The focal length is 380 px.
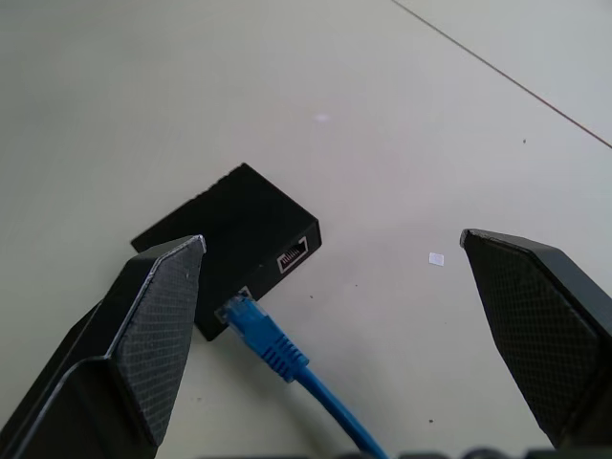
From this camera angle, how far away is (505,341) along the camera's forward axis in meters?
0.082

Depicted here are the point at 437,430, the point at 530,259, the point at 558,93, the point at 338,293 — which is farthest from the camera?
the point at 558,93

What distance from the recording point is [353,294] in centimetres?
14.5

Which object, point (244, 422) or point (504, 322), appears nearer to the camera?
point (504, 322)

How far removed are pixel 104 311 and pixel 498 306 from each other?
8.1 centimetres

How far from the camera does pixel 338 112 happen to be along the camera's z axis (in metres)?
0.205

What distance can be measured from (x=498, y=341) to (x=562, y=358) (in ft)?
0.070

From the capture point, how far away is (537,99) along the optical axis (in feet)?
0.658

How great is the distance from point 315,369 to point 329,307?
0.024 metres

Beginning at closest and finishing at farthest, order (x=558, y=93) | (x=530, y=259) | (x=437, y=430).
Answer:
(x=530, y=259)
(x=437, y=430)
(x=558, y=93)

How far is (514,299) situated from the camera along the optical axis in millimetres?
78

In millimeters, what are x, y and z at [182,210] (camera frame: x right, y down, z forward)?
(-49, -8, 155)

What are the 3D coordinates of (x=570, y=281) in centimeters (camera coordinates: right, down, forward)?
(4.8, 0.9, 6.6)

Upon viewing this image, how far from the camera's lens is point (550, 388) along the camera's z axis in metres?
0.068

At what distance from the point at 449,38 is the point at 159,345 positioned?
10.04 inches

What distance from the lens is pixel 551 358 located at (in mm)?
67

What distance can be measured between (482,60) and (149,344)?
0.802 feet

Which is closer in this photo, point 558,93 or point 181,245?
point 181,245

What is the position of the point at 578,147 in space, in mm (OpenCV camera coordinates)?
(132, -39, 178)

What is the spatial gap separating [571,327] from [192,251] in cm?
7.8

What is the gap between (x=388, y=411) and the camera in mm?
117

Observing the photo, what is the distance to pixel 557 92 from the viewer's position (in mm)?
203

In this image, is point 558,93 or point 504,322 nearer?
point 504,322
